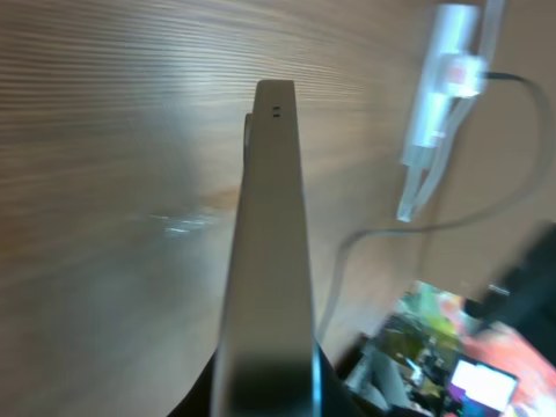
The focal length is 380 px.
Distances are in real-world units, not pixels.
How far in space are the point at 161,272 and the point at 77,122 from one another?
0.302ft

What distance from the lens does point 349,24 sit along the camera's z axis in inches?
11.04

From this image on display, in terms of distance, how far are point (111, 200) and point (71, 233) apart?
21mm

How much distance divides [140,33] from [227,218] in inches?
4.59

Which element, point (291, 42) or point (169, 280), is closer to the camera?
point (169, 280)

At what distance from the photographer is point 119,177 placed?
0.162 m

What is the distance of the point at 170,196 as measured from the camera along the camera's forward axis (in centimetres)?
18.9

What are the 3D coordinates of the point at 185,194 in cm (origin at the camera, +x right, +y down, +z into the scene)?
(-4.9, -0.8, 19.8)

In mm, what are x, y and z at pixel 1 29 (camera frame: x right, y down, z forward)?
(-84, -54, 112)

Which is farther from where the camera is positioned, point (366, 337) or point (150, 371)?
point (366, 337)

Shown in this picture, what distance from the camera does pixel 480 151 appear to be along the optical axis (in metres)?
0.820

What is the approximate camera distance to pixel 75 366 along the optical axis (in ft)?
0.571

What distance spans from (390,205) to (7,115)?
1.574 ft

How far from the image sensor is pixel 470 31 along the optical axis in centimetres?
59.3

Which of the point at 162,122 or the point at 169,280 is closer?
the point at 162,122

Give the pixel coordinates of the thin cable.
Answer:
(343, 266)

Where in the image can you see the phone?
(481, 383)

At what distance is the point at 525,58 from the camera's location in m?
0.738

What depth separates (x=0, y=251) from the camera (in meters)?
0.131
